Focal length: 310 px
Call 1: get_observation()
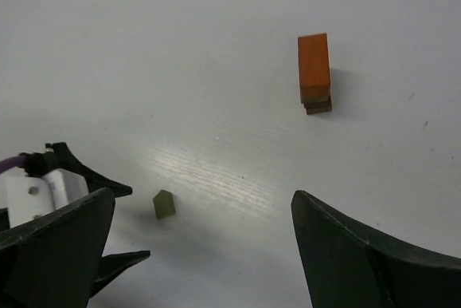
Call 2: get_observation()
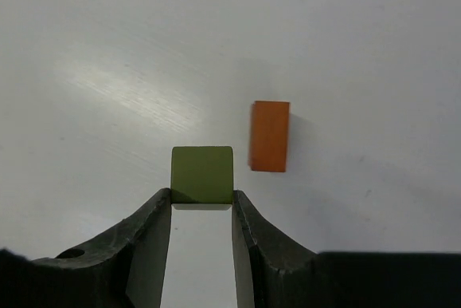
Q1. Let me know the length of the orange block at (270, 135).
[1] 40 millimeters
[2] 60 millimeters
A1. [2] 60 millimeters

